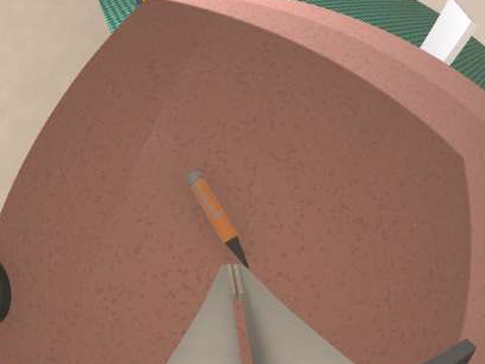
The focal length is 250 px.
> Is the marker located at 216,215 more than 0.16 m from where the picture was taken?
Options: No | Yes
Yes
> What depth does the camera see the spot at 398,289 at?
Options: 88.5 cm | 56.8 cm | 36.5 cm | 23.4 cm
23.4 cm
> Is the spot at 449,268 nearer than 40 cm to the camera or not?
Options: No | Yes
Yes
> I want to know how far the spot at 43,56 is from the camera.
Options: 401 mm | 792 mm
401 mm
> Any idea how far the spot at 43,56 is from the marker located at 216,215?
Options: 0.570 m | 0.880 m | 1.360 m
0.570 m
